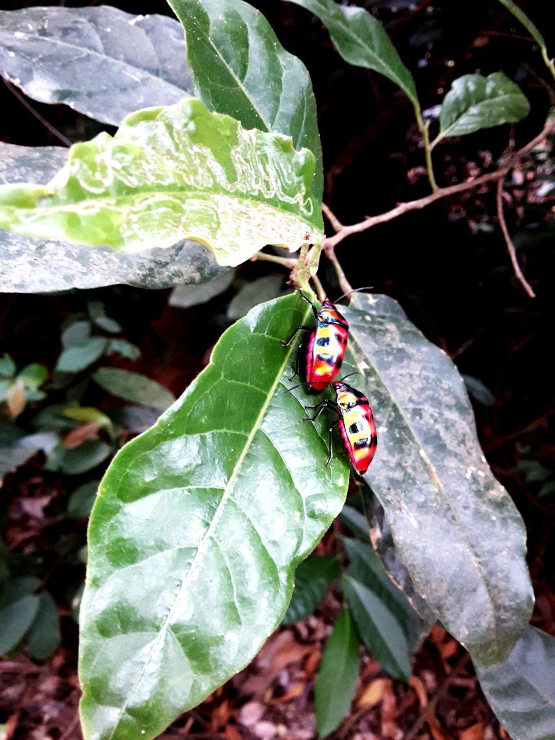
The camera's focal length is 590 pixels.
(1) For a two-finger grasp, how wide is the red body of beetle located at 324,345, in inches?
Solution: approx. 0.4 in
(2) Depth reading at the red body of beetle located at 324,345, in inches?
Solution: approx. 3.4 in
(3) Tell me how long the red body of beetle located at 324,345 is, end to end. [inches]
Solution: approx. 0.5 in
